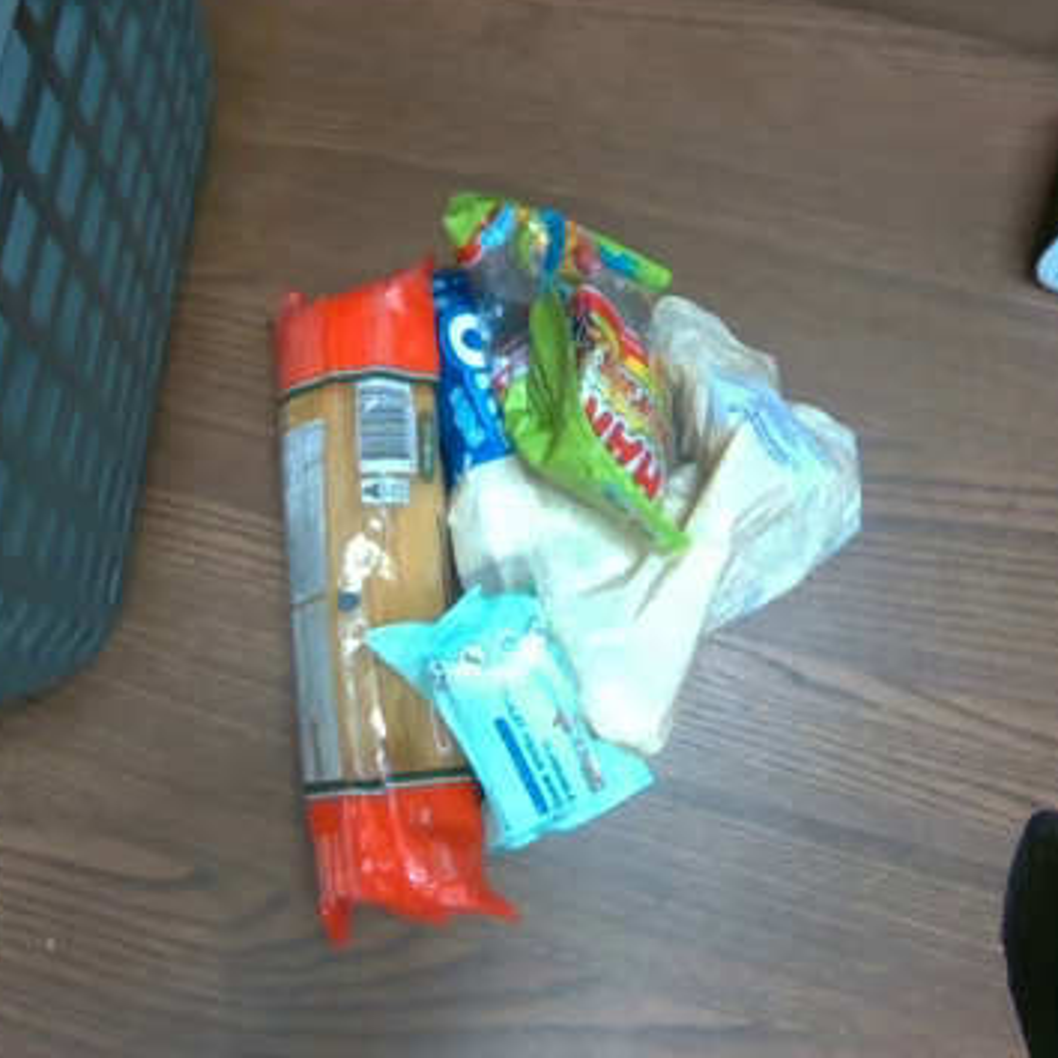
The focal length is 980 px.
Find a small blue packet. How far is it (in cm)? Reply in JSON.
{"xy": [485, 659], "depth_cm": 39.1}
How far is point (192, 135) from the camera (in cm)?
45.8
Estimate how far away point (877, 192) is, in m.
0.527
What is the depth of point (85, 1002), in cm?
42.0
